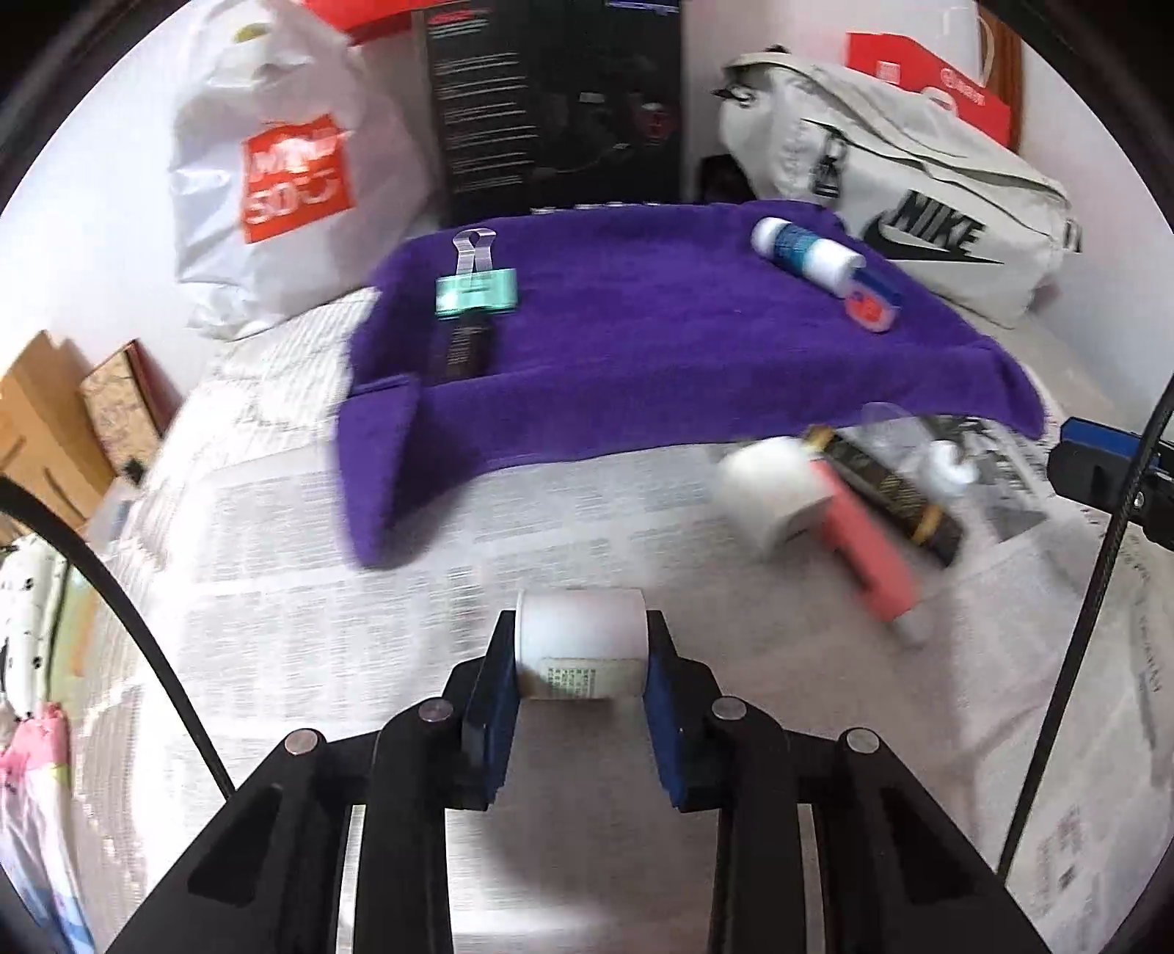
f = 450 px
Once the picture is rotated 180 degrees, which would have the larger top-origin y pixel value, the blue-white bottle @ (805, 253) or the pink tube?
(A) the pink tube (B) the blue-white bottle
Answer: (B) the blue-white bottle
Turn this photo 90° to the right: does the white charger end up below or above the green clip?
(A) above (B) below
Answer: (B) below
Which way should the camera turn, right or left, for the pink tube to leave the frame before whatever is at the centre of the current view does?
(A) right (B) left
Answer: (B) left
